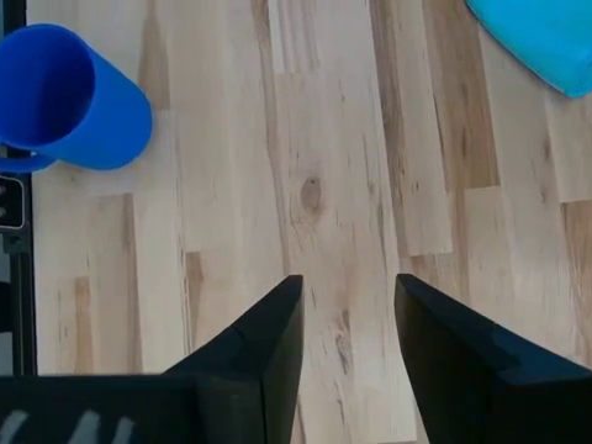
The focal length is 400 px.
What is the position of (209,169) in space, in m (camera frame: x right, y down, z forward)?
(-0.075, -0.045, 0.349)

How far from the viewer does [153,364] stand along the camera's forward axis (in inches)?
13.37

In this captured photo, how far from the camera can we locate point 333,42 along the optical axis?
1.136ft

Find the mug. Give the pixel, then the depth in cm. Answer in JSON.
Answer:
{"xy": [63, 99], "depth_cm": 33.9}

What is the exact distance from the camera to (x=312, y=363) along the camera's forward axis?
32.4 centimetres

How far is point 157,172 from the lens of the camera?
35.5 centimetres

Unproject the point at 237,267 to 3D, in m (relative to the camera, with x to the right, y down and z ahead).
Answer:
(-0.049, 0.038, 0.338)

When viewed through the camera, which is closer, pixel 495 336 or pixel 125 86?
pixel 495 336

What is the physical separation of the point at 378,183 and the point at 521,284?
0.140m

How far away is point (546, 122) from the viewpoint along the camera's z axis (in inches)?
12.51

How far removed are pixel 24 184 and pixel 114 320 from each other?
144 millimetres

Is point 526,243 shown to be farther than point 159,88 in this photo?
No

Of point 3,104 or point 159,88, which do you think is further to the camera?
point 159,88

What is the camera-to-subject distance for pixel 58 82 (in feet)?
1.063

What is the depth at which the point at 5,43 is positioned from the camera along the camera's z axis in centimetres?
27.7

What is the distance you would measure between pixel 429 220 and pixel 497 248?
59 millimetres

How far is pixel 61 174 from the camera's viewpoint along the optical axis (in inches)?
14.39

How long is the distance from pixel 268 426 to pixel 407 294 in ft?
0.146
